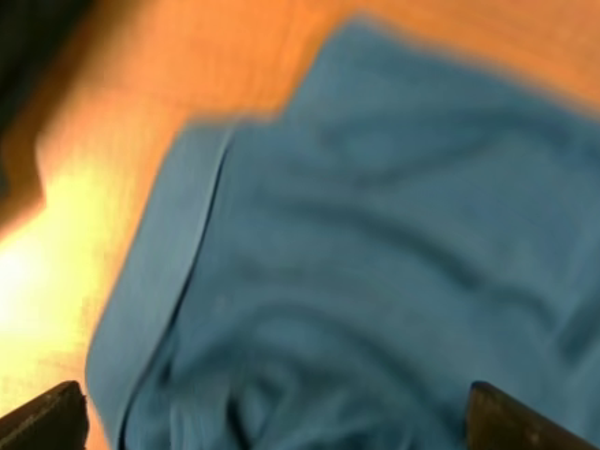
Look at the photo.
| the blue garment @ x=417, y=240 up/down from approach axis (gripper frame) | 4 cm down |
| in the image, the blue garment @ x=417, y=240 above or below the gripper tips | above |
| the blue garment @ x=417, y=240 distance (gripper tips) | 20 cm |
